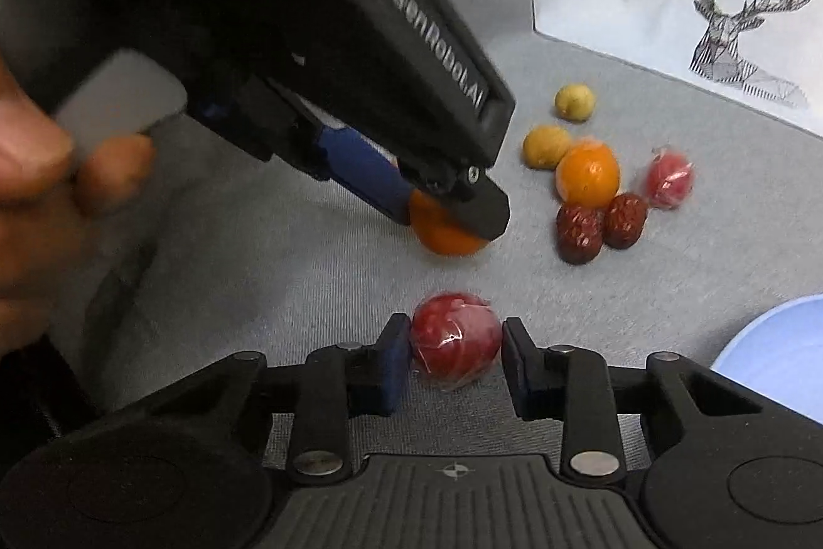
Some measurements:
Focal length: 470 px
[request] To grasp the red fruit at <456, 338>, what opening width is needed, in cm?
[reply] In reality, the red fruit at <456, 338> is 2.8 cm wide.
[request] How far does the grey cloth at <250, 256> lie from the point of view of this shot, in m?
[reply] The grey cloth at <250, 256> lies at roughly 0.223 m from the camera.
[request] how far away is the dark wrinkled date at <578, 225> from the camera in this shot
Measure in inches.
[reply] The dark wrinkled date at <578, 225> is at a depth of 8.4 in.
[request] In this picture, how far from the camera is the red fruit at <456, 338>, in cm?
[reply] Along the camera's viewing axis, the red fruit at <456, 338> is 13.4 cm out.
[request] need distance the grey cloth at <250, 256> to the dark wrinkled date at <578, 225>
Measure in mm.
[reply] In the real scene, the grey cloth at <250, 256> and the dark wrinkled date at <578, 225> are separated by 162 mm, point to point.
